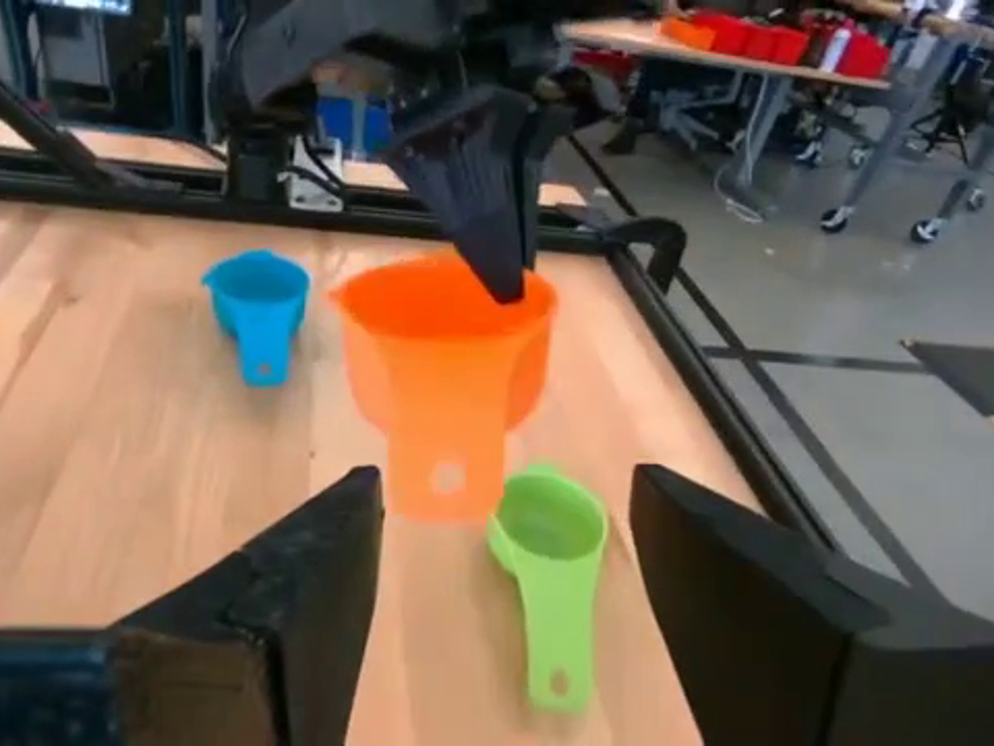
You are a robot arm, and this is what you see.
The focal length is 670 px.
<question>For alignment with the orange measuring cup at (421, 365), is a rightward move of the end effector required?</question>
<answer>Nope</answer>
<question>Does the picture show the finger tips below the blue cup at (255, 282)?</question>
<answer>Yep</answer>
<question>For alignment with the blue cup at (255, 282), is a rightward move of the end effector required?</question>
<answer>Nope</answer>
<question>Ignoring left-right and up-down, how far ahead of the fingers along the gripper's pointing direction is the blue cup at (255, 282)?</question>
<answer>40.6 centimeters</answer>
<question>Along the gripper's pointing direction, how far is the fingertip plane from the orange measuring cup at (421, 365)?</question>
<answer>9.2 centimeters</answer>
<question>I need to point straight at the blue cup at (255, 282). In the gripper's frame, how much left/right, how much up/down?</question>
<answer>Left: 15.2 centimeters / down: 5.6 centimeters</answer>
